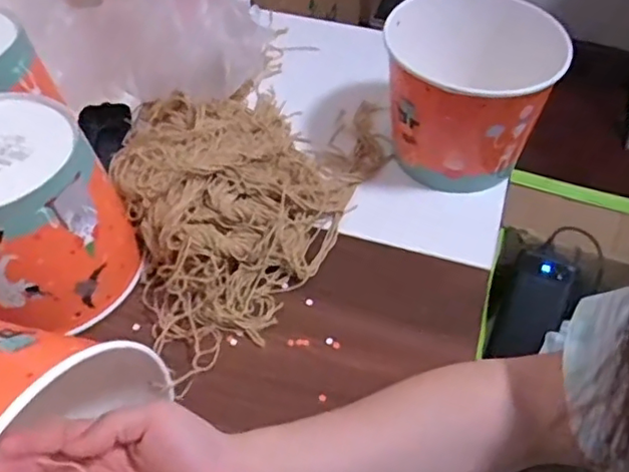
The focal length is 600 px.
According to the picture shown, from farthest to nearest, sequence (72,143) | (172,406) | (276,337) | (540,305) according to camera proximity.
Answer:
1. (540,305)
2. (276,337)
3. (72,143)
4. (172,406)

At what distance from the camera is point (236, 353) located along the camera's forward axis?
0.48 metres

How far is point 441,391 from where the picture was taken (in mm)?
399

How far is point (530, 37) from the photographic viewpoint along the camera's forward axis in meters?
0.59

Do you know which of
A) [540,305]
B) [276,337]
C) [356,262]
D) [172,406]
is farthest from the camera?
[540,305]

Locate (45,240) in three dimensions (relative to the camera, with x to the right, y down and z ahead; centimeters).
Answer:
(-19.1, 0.2, 43.9)

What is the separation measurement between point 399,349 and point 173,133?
285mm

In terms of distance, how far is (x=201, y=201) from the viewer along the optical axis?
1.674ft

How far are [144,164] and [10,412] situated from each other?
275mm

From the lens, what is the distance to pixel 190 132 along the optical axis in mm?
566

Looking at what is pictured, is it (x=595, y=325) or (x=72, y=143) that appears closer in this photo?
(x=595, y=325)

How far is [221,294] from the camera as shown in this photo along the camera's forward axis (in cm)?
50.7

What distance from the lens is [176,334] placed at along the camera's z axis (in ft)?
1.62

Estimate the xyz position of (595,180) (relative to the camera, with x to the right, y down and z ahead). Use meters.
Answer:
(0.975, -0.192, 2.046)

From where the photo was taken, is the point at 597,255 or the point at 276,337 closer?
the point at 276,337

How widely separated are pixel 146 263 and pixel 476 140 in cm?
31.1

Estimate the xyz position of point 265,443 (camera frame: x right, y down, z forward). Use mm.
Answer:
(-29, 122, 362)

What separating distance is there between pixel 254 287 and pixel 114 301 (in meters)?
0.12

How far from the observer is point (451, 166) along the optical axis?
567 mm

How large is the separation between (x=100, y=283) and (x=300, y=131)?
0.891 ft

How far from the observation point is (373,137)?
0.65 m

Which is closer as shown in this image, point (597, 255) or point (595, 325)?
point (595, 325)

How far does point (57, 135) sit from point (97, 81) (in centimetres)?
19.9
